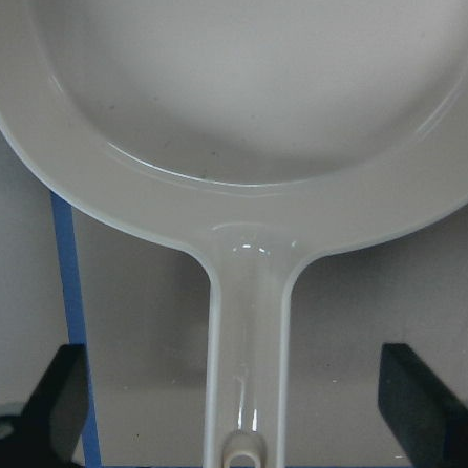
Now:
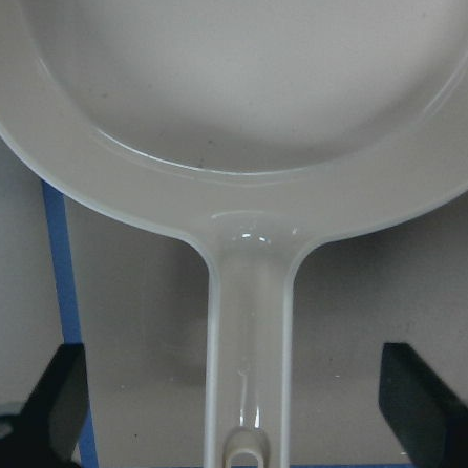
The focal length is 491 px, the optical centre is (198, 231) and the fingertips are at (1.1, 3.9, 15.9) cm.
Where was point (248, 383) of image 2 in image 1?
[246, 388]
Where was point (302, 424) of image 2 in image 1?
[299, 426]
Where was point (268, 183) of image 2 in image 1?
[269, 194]
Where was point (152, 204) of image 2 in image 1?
[156, 215]
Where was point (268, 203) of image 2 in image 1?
[268, 214]
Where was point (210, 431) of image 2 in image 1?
[209, 434]
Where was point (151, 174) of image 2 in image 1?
[156, 185]
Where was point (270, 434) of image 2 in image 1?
[267, 438]
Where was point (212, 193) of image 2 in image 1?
[214, 204]
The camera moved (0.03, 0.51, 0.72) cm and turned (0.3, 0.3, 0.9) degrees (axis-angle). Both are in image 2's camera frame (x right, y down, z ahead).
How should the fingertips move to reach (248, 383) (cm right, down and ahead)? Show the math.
In image 1: (246, 388)
Lens distortion: small
Without the rotation = (246, 388) rotated by (-0.3, -0.3, -0.9) degrees = (246, 390)
Disparity in y = 390 - 383 = 7 px, too small to triangulate
Depth by eye ~ 20.0 cm
Right of the camera = (x - centre x) * depth / focal length = (248 - 198) * 20.0 / 491 = 2.0 cm
Down from the camera = (y - centre y) * depth / focal length = (383 - 231) * 20.0 / 491 = 6.2 cm
From the fingertips = (right, down, depth) - fingertips = (2.0, 6.2, 20.0) - (1.1, 3.9, 15.9) = (0.9, 2.3, 4.1) cm
Between the fingers? no
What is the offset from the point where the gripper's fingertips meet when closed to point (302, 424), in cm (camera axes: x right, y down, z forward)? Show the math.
In image 1: (299, 426)
Lens distortion: small
Without the rotation = (299, 426) rotated by (-0.3, -0.3, -0.9) degrees = (300, 427)
Disparity in y = 427 - 424 = 3 px, too small to triangulate
Depth by eye ~ 27.3 cm
Right of the camera = (x - centre x) * depth / focal length = (302 - 198) * 27.3 / 491 = 5.8 cm
Down from the camera = (y - centre y) * depth / focal length = (424 - 231) * 27.3 / 491 = 10.7 cm
From the fingertips = (right, down, depth) - fingertips = (5.8, 10.7, 27.3) - (1.1, 3.9, 15.9) = (4.7, 6.8, 11.4) cm
Between the fingers? no
